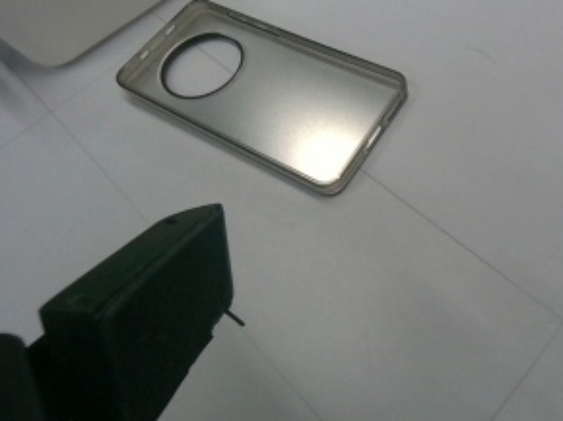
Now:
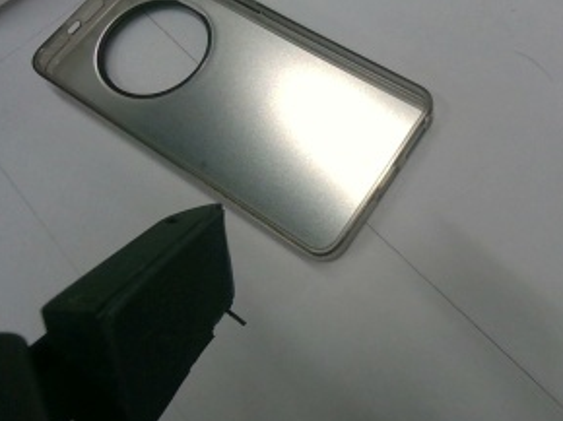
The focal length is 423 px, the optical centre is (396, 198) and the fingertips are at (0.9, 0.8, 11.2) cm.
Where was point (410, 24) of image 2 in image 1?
[388, 34]
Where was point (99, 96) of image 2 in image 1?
[164, 97]
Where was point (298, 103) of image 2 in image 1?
[306, 93]
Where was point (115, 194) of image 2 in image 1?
[173, 165]
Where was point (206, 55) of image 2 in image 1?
[239, 68]
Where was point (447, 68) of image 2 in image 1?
[416, 60]
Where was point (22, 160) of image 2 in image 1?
[105, 146]
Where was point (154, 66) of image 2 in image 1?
[201, 78]
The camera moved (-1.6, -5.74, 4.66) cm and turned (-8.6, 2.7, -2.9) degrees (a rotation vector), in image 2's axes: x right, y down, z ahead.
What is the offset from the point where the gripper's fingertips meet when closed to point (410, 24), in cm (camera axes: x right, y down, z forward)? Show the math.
Same point in image 1: (388, 34)
Lens distortion: small
Without the rotation = (388, 34) rotated by (8.6, -2.7, 2.9) degrees = (377, -45)
Shift in y = -45 - 24 = -69 px
Pixels from centre = -45 - 198 = -243 px
Depth = (focal length × move down - pixels from centre × move ahead) / shift = (423 × (-5.74) - (-243) × 4.66) / (-69) = (-2428.02 - (-1132.38)) / (-69) = -1295.64 / (-69) = 18.8 cm
Right of the camera = (x - centre x) × depth / focal length = (410 - 396) × 18.8 / 423 = 0.6 cm
Down from the camera = (y - centre y) × depth / focal length = (24 - 198) × 18.8 / 423 = -7.7 cm
From the fingertips = (right, down, depth) - fingertips = (0.6, -7.7, 18.8) - (0.9, 0.8, 11.2) = (-0.3, -8.5, 7.6) cm
Between the fingers? no
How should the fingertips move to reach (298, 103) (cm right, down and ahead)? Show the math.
Same point in image 1: (306, 93)
Lens distortion: small
Without the rotation = (306, 93) rotated by (8.6, -2.7, 2.9) degrees = (287, 15)
Shift in y = 15 - 103 = -88 px
Pixels from centre = 15 - 198 = -183 px
Depth = (focal length × move down - pixels from centre × move ahead) / shift = (423 × (-5.74) - (-183) × 4.66) / (-88) = (-2428.02 - (-852.78)) / (-88) = -1575.24 / (-88) = 17.9 cm
Right of the camera = (x - centre x) × depth / focal length = (298 - 396) × 17.9 / 423 = -4.1 cm
Down from the camera = (y - centre y) × depth / focal length = (103 - 198) × 17.9 / 423 = -4.0 cm
From the fingertips = (right, down, depth) - fingertips = (-4.1, -4.0, 17.9) - (0.9, 0.8, 11.2) = (-5.0, -4.8, 6.7) cm
Between the fingers? no
